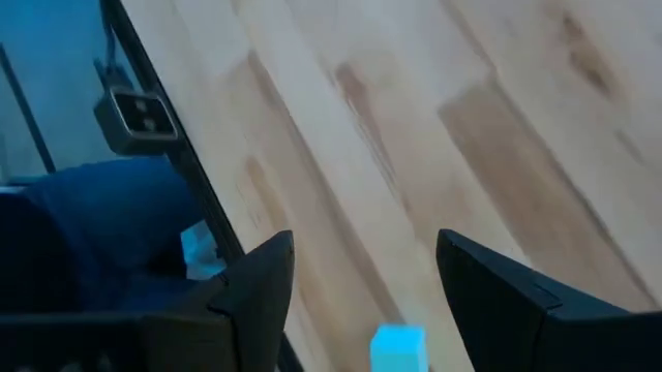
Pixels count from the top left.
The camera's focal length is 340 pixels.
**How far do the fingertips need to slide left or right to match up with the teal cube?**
right by 0.026 m

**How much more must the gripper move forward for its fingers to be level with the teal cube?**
0.057 m

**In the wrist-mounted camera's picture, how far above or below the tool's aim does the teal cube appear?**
down by 0.110 m

